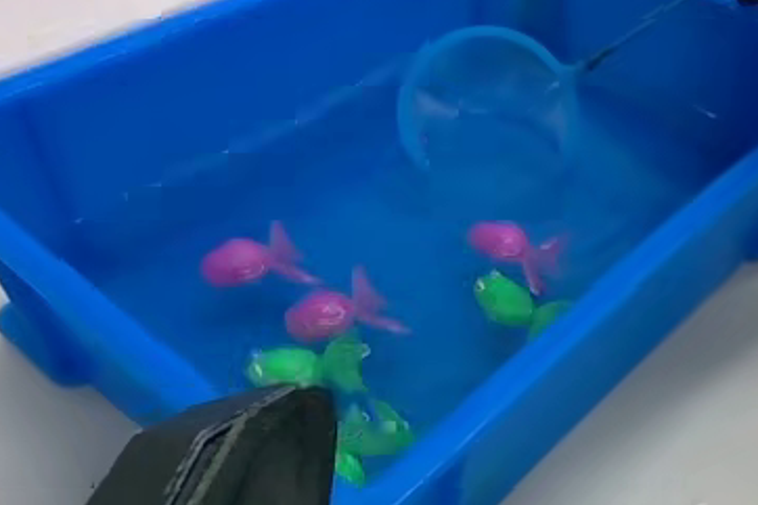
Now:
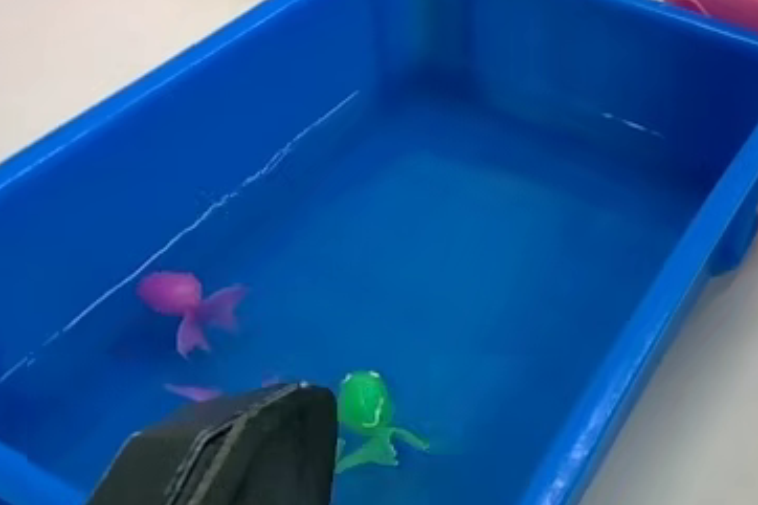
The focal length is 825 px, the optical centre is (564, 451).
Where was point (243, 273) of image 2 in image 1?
[307, 182]
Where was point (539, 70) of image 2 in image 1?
[617, 46]
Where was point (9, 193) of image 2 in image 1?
[109, 64]
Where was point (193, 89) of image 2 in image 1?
[289, 5]
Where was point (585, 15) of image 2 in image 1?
out of view
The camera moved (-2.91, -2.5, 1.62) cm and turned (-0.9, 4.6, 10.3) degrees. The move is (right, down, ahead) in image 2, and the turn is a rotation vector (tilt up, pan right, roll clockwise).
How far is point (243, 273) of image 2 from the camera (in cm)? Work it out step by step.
Match in image 1: (307, 182)
Lens distortion: small
With the camera's turn undone = (307, 182) rotated by (0.9, -4.6, -10.3) degrees = (184, 217)
Disparity in x = 184 - 243 = -59 px
Pixels from centre = 184 - 564 = -380 px
Depth = (focal length · move right - pixels from centre · move ahead) / disparity = (825 · (-2.91) - (-380) · 1.62) / (-59) = (-2400.75 - (-615.6)) / (-59) = -1785.15 / (-59) = 30.3 cm
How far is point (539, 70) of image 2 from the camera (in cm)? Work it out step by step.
Match in image 1: (617, 46)
Lens distortion: small
With the camera's turn undone = (617, 46) rotated by (0.9, -4.6, -10.3) degrees = (476, 32)
Disparity in x = 476 - 539 = -63 px
Pixels from centre = 476 - 564 = -88 px
Depth = (focal length · move right - pixels from centre · move ahead) / disparity = (825 · (-2.91) - (-88) · 1.62) / (-63) = (-2400.75 - (-142.56)) / (-63) = -2258.19 / (-63) = 35.8 cm
